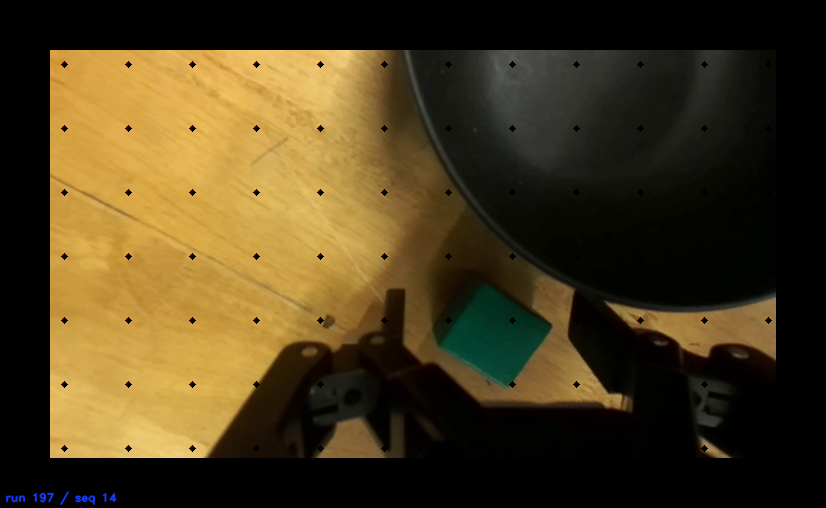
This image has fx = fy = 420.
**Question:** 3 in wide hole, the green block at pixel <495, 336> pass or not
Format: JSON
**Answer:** {"value": true}

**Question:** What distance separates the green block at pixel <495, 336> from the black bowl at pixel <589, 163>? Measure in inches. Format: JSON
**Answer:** {"value_in": 3.1}

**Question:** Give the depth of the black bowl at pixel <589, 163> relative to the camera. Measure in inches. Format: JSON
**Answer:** {"value_in": 6.7}

